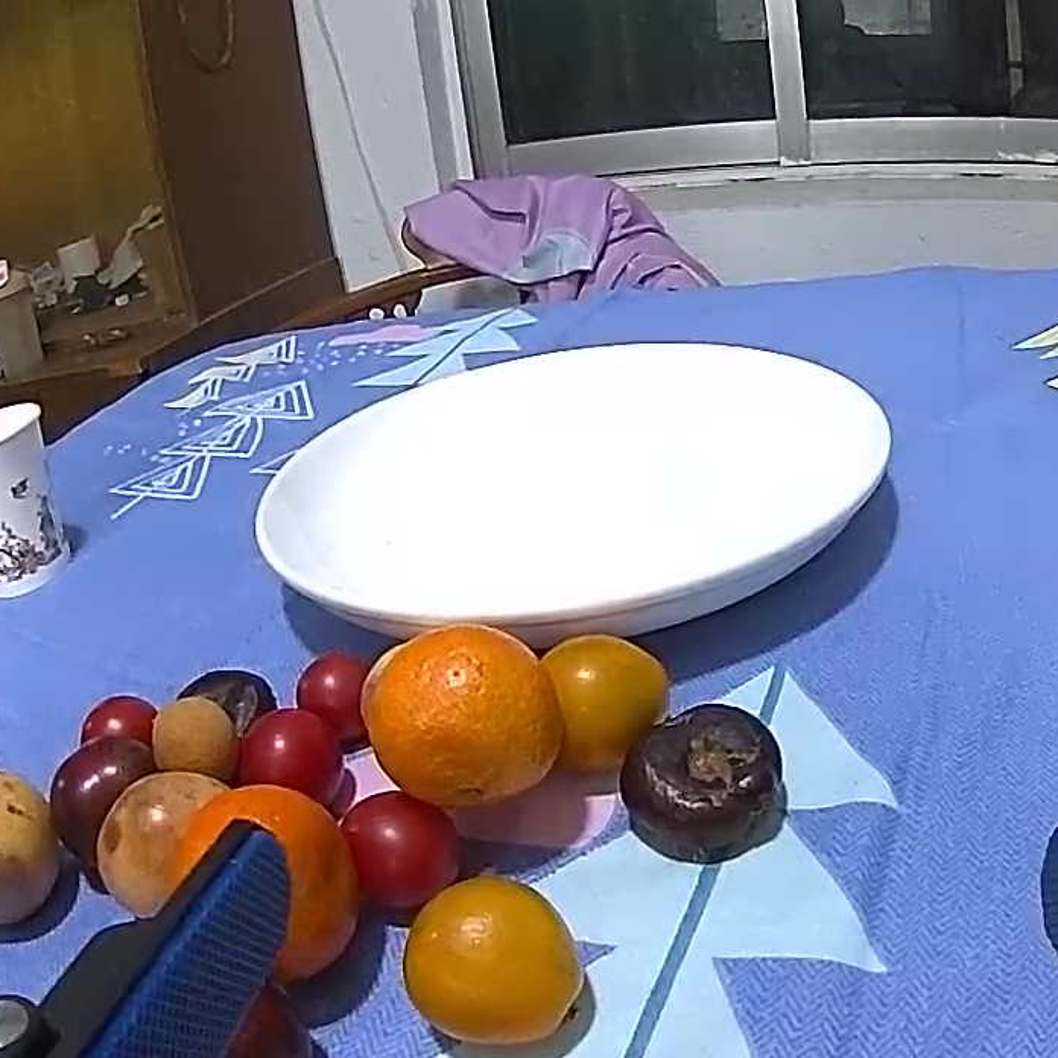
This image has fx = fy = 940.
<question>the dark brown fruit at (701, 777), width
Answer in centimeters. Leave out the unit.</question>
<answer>4.0</answer>
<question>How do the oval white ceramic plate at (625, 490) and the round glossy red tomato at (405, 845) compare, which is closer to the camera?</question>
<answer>round glossy red tomato</answer>
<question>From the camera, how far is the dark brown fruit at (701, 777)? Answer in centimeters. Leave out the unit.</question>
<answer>22.9</answer>
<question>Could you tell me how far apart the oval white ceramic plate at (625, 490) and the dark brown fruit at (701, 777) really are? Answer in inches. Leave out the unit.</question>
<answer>7.7</answer>
